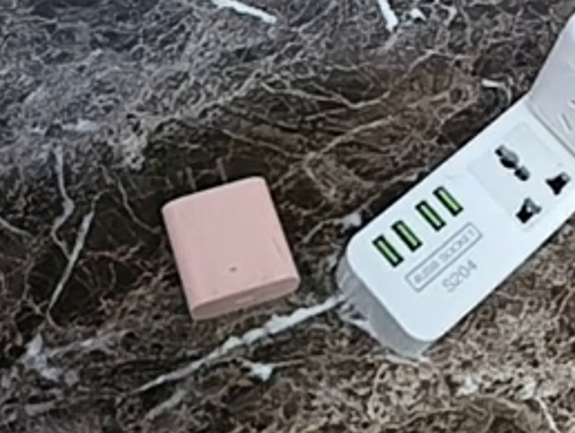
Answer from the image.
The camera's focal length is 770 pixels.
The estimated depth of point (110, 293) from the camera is 29.8 cm.
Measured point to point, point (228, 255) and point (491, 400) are 11.8 cm apart.
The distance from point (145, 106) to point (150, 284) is 8.0 cm.
